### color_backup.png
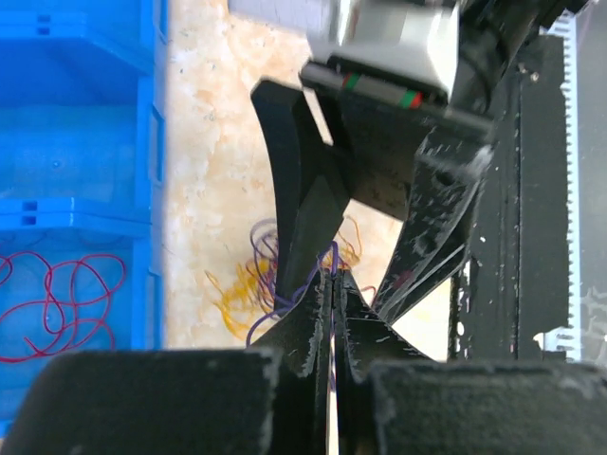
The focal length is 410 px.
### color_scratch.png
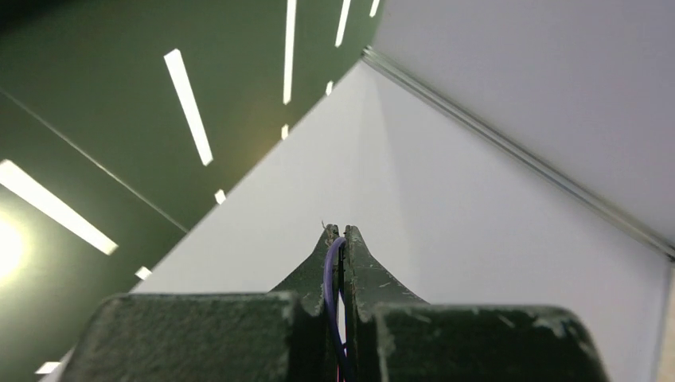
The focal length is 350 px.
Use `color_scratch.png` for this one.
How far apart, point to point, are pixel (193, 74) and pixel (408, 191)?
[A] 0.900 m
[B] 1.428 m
A
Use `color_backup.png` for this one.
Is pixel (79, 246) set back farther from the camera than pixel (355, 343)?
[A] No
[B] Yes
B
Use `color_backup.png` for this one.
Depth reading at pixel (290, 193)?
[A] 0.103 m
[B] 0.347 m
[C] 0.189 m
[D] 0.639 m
C
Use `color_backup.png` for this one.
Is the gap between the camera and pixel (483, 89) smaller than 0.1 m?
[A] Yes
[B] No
B
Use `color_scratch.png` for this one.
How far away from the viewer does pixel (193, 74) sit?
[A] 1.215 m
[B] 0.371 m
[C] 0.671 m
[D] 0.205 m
A
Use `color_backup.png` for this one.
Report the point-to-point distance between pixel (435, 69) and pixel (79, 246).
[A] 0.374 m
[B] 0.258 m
A
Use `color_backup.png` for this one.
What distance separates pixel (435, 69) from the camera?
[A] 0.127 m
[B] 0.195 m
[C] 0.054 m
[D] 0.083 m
A
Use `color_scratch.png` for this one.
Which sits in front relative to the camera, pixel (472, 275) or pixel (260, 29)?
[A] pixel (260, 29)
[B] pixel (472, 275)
B
